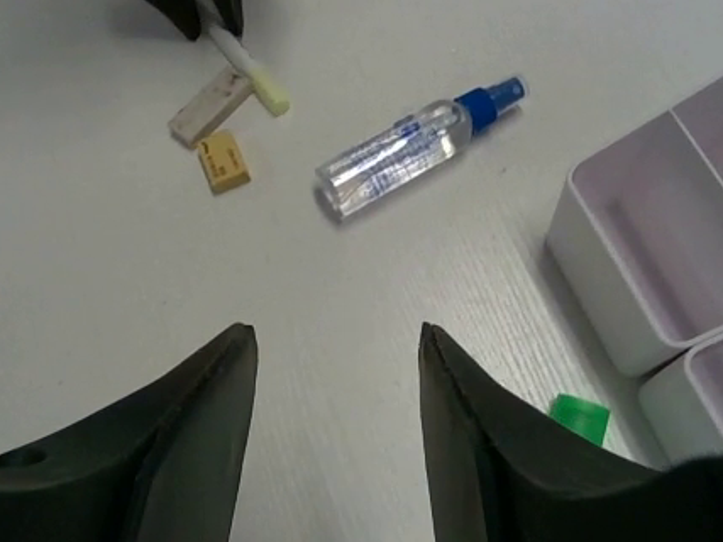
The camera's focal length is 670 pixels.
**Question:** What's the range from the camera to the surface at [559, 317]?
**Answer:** 13.8 inches.

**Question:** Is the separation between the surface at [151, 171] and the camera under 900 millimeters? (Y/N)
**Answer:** Y.

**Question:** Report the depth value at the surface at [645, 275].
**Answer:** 13.8 inches.

